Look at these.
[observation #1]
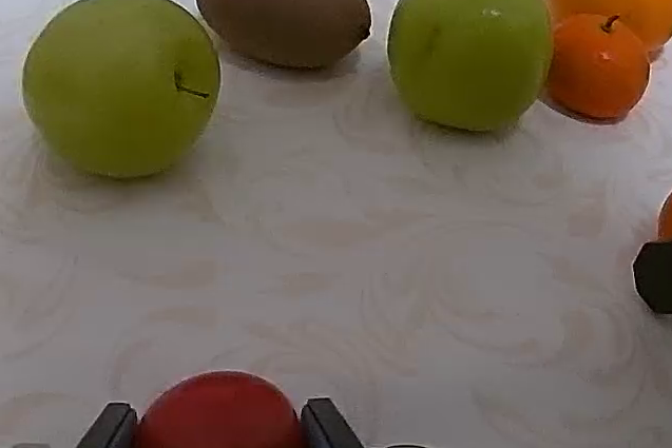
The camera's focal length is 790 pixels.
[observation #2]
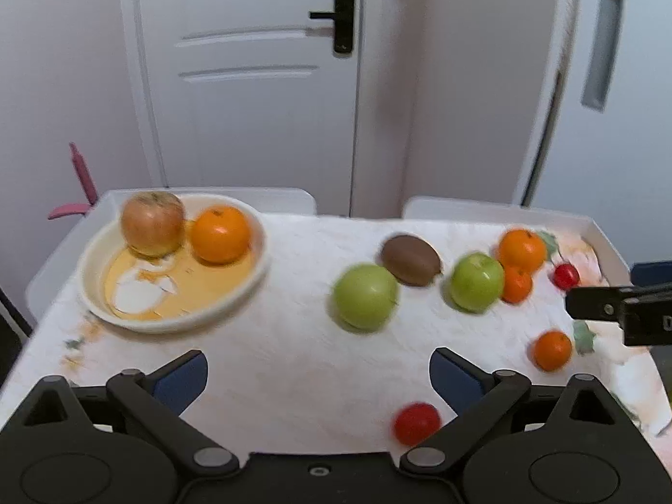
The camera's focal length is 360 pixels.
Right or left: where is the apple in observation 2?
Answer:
Right.
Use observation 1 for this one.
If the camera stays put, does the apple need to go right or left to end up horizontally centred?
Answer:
Right.
